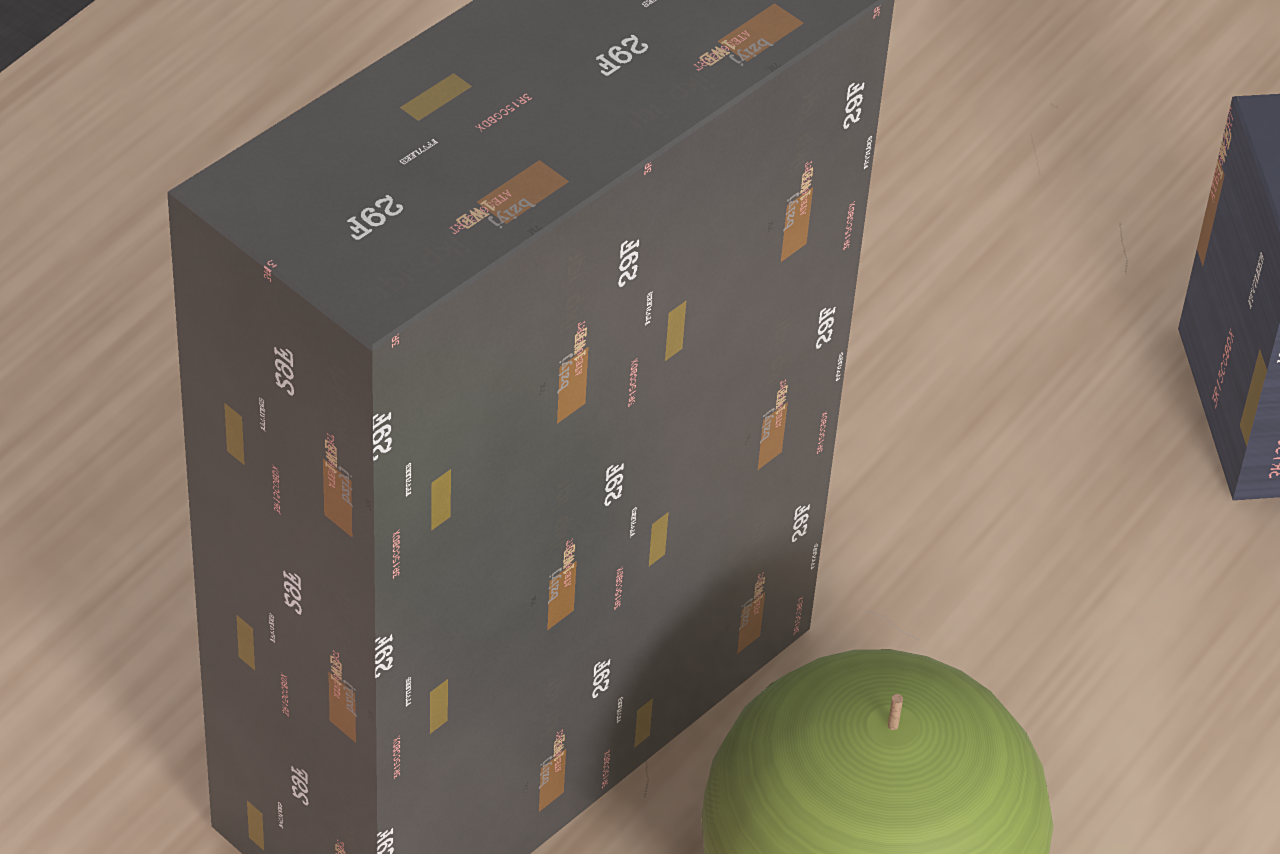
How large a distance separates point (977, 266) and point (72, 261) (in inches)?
10.13

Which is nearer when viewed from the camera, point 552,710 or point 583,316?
point 583,316

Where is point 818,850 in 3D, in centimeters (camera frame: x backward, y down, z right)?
(-80.4, 9.6, 4.0)

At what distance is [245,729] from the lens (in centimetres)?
82.9

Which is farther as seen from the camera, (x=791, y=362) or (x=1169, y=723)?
(x=1169, y=723)

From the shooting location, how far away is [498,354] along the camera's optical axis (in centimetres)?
72.5

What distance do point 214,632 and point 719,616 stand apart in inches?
5.30

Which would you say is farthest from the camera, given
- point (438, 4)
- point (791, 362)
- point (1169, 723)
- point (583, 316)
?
point (438, 4)

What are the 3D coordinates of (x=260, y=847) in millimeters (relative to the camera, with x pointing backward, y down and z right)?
(-861, 102, -92)

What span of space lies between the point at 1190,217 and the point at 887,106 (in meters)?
0.097

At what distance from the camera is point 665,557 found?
838 millimetres

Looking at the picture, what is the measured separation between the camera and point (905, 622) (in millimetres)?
931

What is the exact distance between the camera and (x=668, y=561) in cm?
84.0

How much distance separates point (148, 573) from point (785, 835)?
0.210 m

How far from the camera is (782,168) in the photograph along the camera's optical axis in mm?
771

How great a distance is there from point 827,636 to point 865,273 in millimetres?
134

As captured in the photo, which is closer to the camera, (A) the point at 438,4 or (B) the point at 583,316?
(B) the point at 583,316

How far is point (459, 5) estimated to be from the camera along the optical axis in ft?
3.557

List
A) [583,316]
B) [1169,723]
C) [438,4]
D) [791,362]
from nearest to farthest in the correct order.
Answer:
[583,316], [791,362], [1169,723], [438,4]

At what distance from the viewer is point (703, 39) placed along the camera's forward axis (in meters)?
0.751

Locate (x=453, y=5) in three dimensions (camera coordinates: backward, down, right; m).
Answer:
(-1.084, -0.128, -0.057)

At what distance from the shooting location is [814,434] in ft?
2.825

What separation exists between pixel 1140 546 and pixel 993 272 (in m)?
0.106
